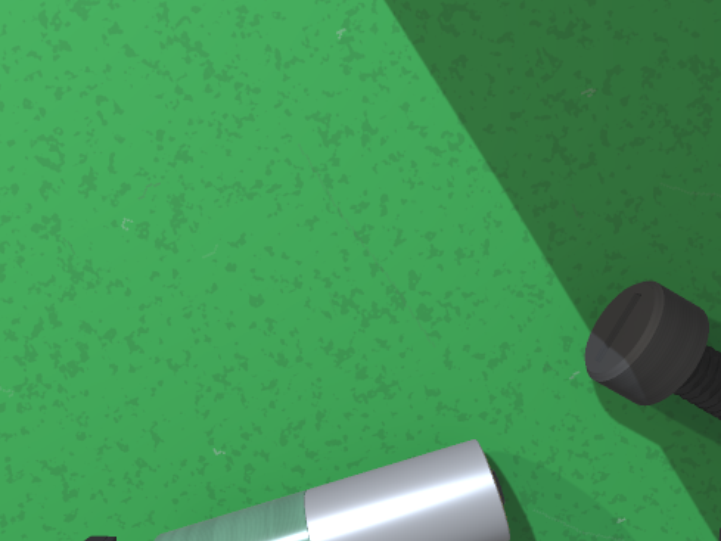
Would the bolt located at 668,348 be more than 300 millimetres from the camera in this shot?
No.
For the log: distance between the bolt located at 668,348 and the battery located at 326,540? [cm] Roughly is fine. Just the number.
7
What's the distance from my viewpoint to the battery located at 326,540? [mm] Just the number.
119
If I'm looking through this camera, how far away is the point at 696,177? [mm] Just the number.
134
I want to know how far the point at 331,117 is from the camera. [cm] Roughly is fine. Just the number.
13
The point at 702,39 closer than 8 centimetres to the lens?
No.
